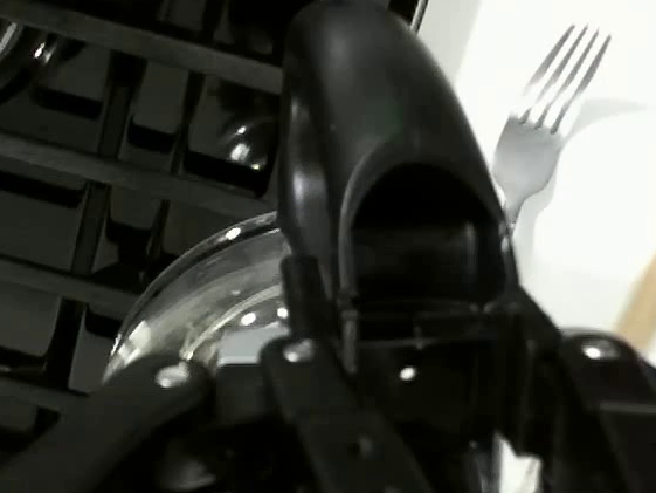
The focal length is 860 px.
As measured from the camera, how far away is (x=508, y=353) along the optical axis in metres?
0.147

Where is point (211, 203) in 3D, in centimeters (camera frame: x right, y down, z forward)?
(-4.7, -1.7, 34.0)

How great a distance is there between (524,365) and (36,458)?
0.077 meters

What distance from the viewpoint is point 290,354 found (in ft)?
0.415

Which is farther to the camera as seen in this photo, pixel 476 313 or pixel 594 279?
pixel 594 279

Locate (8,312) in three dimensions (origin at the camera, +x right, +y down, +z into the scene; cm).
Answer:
(-14.6, 3.0, 38.0)

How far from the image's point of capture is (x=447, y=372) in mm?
146

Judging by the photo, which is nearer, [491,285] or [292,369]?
[292,369]

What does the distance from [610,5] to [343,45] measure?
0.210 m

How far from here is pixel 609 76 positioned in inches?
14.22

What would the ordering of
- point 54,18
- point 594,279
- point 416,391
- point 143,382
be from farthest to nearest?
point 594,279 → point 54,18 → point 416,391 → point 143,382

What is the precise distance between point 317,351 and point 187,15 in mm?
243

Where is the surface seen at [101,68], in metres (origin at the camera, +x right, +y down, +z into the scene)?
(-0.095, -0.074, 0.348)

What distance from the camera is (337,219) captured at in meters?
0.152

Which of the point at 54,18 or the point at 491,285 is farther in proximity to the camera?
the point at 54,18

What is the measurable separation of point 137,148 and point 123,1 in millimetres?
61

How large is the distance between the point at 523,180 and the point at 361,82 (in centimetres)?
21.2

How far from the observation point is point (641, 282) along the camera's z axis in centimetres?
38.7

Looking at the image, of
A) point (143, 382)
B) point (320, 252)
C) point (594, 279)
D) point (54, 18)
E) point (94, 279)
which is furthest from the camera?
point (594, 279)

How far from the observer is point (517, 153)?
0.366 m

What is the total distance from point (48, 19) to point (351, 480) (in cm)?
26.8

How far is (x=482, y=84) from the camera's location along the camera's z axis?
359 mm

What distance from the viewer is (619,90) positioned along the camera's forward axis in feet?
1.191
